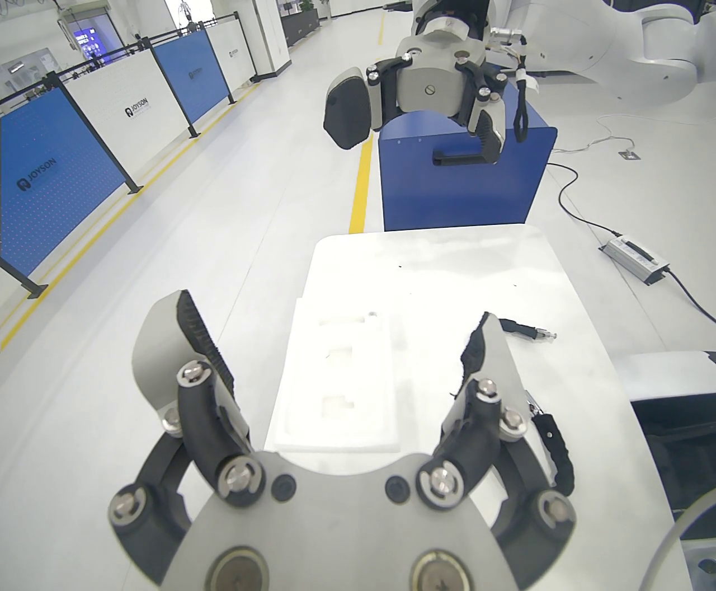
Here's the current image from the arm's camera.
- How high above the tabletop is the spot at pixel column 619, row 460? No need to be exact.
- Relative to the tabletop, the height of the spot at pixel column 619, row 460 is 0.00 m.
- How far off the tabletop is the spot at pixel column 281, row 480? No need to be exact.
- The spot at pixel column 281, row 480 is 0.41 m above the tabletop.
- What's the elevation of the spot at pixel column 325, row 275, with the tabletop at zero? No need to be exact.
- Measured up from the tabletop, the spot at pixel column 325, row 275 is at 0.00 m.
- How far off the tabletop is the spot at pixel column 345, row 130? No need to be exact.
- Measured up from the tabletop, the spot at pixel column 345, row 130 is at 0.40 m.
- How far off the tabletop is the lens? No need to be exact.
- The camera is 0.48 m above the tabletop.
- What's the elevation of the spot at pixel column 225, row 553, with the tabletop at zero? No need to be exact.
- Measured up from the tabletop, the spot at pixel column 225, row 553 is at 0.42 m.
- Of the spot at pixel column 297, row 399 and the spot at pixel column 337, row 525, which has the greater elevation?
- Of the spot at pixel column 297, row 399 and the spot at pixel column 337, row 525, the spot at pixel column 337, row 525 is higher.
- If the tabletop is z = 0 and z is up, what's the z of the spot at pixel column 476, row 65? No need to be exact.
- The spot at pixel column 476, row 65 is 0.43 m above the tabletop.
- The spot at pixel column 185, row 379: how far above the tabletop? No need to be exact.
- Relative to the tabletop, the height of the spot at pixel column 185, row 379 is 0.41 m.
